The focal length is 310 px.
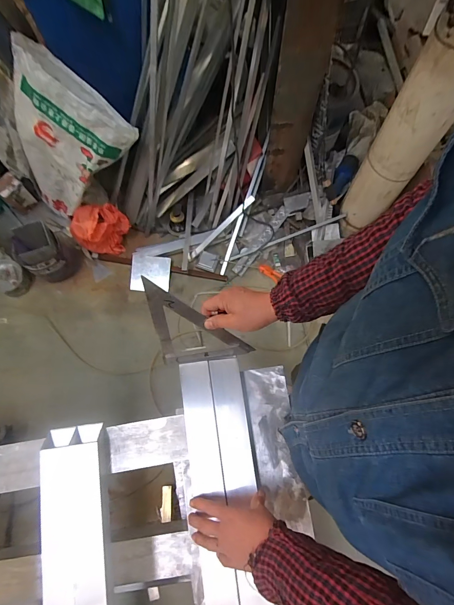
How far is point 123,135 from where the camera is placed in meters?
1.236

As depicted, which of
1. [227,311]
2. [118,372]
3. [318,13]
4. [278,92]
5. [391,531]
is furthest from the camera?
[118,372]

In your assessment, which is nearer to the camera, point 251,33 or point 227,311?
point 227,311

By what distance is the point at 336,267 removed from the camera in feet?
1.549

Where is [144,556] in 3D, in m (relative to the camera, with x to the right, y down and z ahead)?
(-0.205, 0.634, 0.665)

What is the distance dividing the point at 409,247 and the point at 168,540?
827mm

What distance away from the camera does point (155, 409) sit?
132.9 centimetres

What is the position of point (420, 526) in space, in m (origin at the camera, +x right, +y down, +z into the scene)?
(0.137, 0.159, 0.191)

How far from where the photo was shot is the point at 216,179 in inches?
62.74

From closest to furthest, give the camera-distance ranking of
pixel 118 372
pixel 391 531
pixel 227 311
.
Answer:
pixel 391 531 → pixel 227 311 → pixel 118 372

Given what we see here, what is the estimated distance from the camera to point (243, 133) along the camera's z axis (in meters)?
1.470

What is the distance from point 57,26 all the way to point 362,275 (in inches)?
53.49

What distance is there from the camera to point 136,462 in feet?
2.034

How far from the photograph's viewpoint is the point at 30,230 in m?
1.438

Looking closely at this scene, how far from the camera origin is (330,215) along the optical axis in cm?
157.6

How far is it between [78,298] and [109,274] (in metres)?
0.190

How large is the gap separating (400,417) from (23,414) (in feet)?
5.067

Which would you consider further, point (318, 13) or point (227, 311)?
point (318, 13)

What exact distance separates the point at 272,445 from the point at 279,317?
0.928 feet

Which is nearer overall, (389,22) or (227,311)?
(227,311)

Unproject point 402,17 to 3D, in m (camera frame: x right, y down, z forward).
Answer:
(0.890, -1.393, 1.820)

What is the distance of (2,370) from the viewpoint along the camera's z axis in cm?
136.3

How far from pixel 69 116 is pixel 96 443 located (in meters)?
1.116
